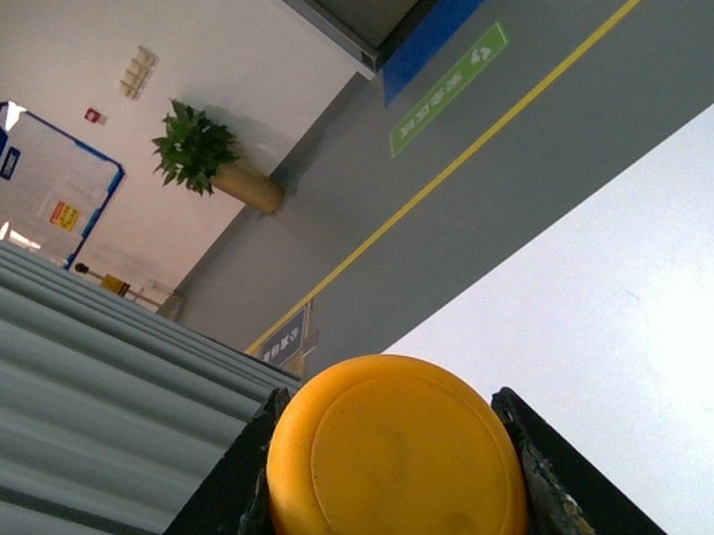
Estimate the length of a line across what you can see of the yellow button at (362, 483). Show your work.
True span: about 3.6 cm
Edges: (269, 483), (521, 483)
Span in pixels = 521 - 269 = 252 px
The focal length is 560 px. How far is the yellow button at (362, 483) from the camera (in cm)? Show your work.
Depth = focal length * true span / span in pixels = 560 * 3.6 / 252 = 8.0 cm
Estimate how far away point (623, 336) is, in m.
0.43
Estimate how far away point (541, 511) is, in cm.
7.5
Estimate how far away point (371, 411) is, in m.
0.08
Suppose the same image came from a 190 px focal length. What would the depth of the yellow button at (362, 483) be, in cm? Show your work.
Depth = focal length * true span / span in pixels = 190 * 3.6 / 252 = 2.7 cm
